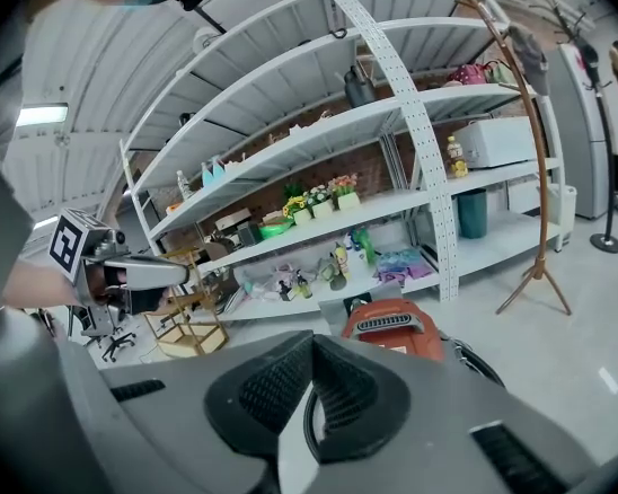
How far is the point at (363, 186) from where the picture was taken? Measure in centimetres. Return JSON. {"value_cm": 128.5}
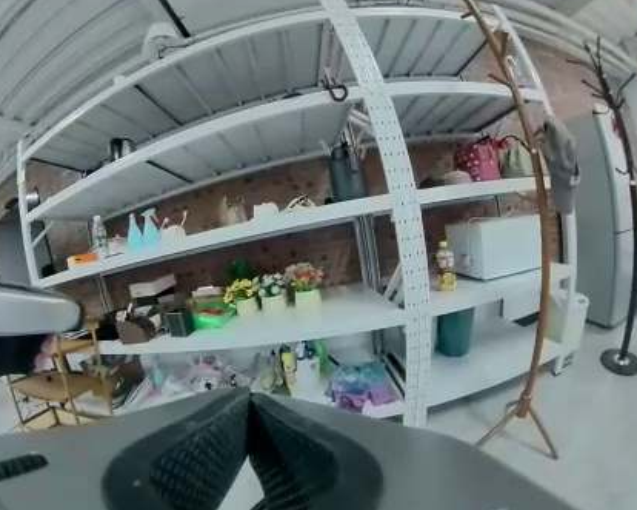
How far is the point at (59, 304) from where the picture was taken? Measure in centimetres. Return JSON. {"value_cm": 10.2}
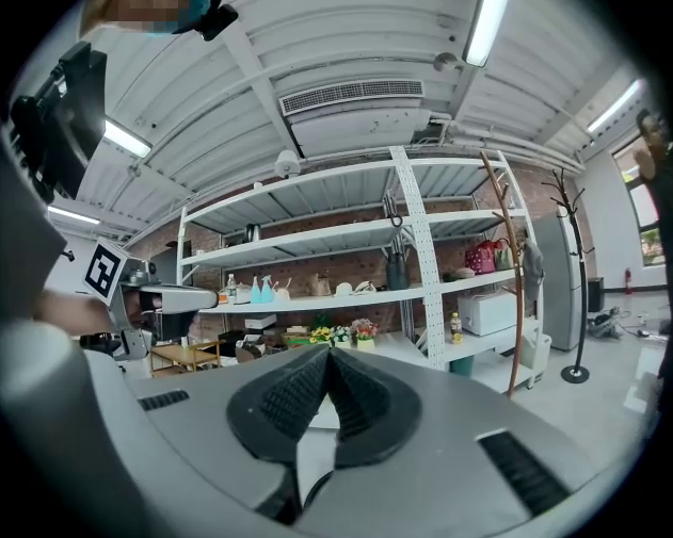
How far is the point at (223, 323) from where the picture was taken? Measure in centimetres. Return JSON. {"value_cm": 163.8}
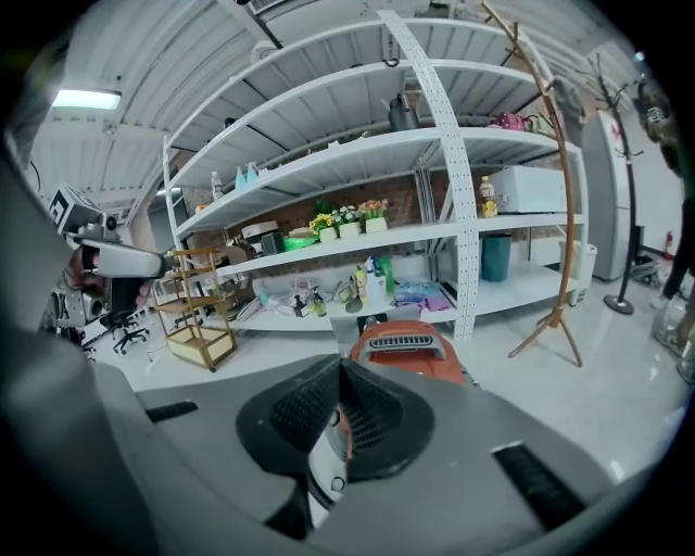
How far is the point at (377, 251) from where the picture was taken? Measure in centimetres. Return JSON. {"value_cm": 136.4}
